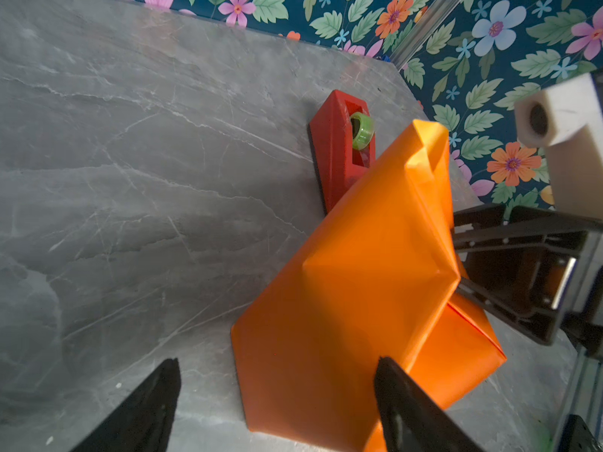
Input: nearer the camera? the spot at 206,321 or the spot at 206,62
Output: spot at 206,321
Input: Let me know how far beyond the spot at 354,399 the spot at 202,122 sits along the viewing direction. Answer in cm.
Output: 19.7
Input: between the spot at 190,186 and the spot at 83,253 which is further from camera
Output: spot at 190,186
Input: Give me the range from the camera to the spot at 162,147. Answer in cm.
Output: 25.4
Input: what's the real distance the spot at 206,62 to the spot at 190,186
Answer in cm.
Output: 19.2
